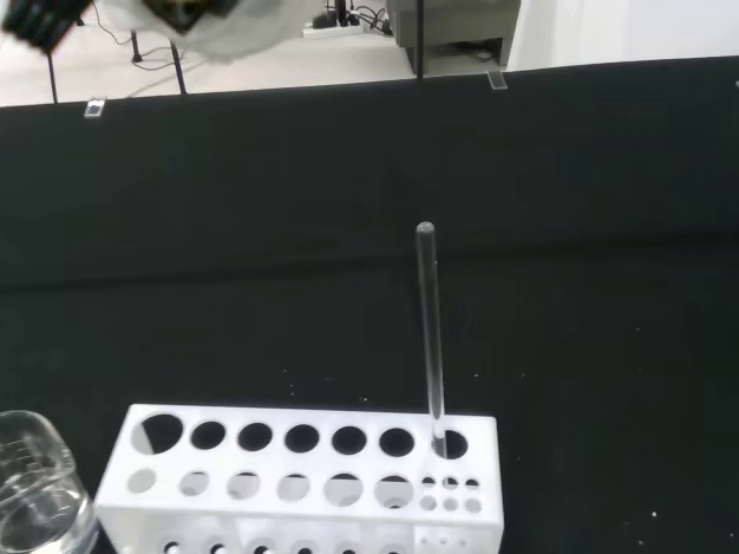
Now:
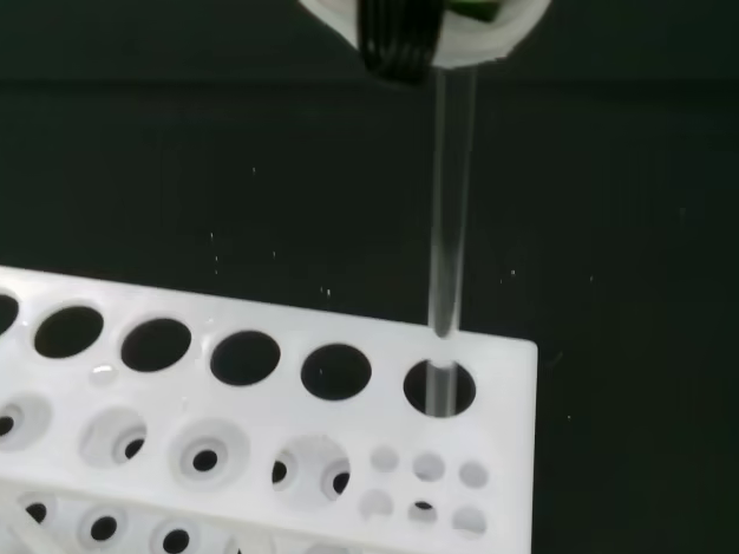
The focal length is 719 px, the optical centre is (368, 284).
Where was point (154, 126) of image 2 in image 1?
[228, 300]
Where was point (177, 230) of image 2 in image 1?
[260, 369]
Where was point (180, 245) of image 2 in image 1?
[264, 379]
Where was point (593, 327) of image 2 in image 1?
[526, 403]
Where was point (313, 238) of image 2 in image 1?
[347, 365]
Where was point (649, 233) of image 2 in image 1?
[554, 340]
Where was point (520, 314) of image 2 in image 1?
[482, 400]
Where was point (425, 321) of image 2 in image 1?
[428, 412]
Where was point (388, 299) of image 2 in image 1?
[401, 399]
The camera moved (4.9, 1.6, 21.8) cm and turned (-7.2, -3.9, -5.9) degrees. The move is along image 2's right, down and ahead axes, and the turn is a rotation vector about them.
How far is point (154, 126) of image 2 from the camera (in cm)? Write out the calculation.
In image 1: (228, 300)
Lens distortion: small
With the camera's turn undone = (228, 300) rotated by (7.2, 3.9, 5.9) degrees = (281, 198)
Disparity in x = 281 - 154 = 127 px
Pixels from centre = 281 - 368 = -87 px
Depth = (focal length * move right - pixels from centre * move ahead) / disparity = (719 * 4.9 - (-87) * 21.8) / 127 = (3523.1 - (-1896.6)) / 127 = 5419.7 / 127 = 42.7 cm
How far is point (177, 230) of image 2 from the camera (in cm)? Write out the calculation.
In image 1: (260, 369)
Lens distortion: small
With the camera's turn undone = (260, 369) rotated by (7.2, 3.9, 5.9) degrees = (307, 269)
Disparity in x = 307 - 177 = 130 px
Pixels from centre = 307 - 368 = -61 px
Depth = (focal length * move right - pixels from centre * move ahead) / disparity = (719 * 4.9 - (-61) * 21.8) / 130 = (3523.1 - (-1329.8)) / 130 = 4852.9 / 130 = 37.3 cm
